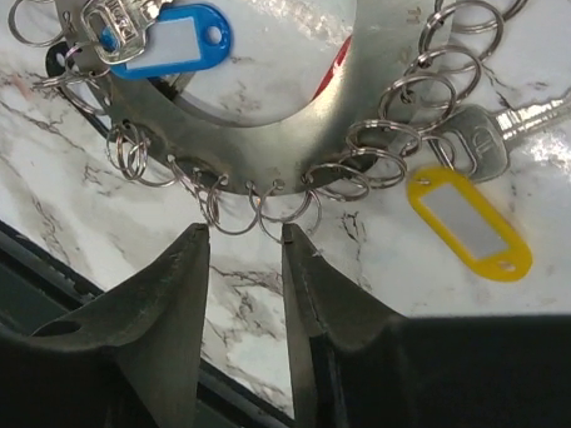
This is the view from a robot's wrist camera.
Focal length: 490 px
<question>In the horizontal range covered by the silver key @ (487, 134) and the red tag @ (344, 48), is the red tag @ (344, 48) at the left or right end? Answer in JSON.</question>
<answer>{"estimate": "left"}</answer>
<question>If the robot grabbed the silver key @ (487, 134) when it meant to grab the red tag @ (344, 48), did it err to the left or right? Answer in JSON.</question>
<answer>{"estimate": "right"}</answer>
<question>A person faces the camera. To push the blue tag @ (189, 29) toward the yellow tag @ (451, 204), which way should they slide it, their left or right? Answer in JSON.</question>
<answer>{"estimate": "left"}</answer>
